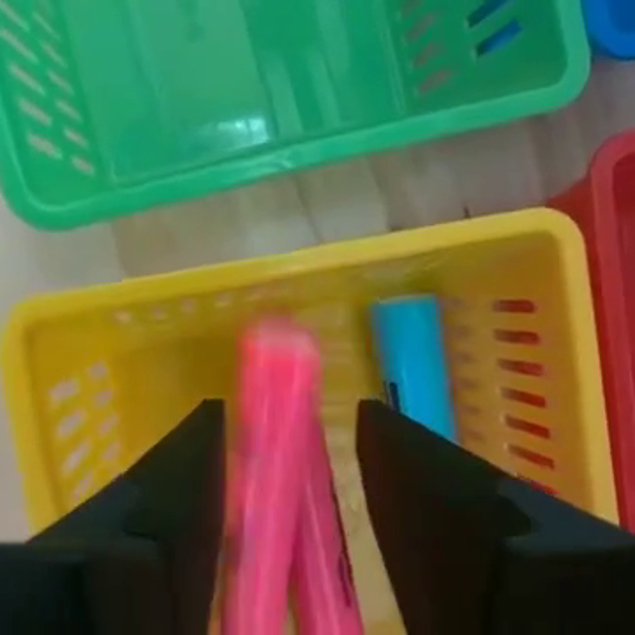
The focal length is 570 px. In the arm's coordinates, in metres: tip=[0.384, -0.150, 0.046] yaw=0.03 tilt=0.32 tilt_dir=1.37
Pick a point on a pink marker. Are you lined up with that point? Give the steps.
Pink marker: pixel (277, 461)
Where the gripper would land: (291, 417)
Offset right in the picture: about -0.004 m
Offset up in the picture: about -0.006 m
Picture right, in the arm's axes = (cos(yaw), sin(yaw)) = (cos(0.03), sin(0.03)) = (1.000, 0.030)
Picture up, in the arm's axes = (-sin(yaw), cos(yaw)) = (-0.030, 1.000)
Move = offset right * picture right + offset up * picture up = -0.004 * (1.000, 0.030) + (-0.006) * (-0.030, 1.000) = (-0.004, -0.006) m
Target = tip + move = (0.384, -0.150) + (-0.004, -0.006) = (0.380, -0.156) m
Distance to move = sqrt((-0.004)^2 + (-0.006)^2) = 0.007 m
Lined up (within 0.02 m)? 0.007 < 0.02, so yes
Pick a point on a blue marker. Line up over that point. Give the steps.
Blue marker: pixel (411, 360)
Where the gripper would land: (291, 417)
Offset right in the picture: about 0.036 m
Offset up in the picture: about 0.007 m
Picture right, in the arm's axes = (cos(yaw), sin(yaw)) = (cos(0.03), sin(0.03)) = (1.000, 0.030)
Picture up, in the arm's axes = (-sin(yaw), cos(yaw)) = (-0.030, 1.000)
Move = offset right * picture right + offset up * picture up = 0.036 * (1.000, 0.030) + 0.007 * (-0.030, 1.000) = (0.036, 0.008) m
Target = tip + move = (0.384, -0.150) + (0.036, 0.008) = (0.420, -0.142) m
Distance to move = sqrt(0.036^2 + 0.008^2) = 0.037 m
Lined up before moving (within 0.02 m)? 0.037 >= 0.02, so no
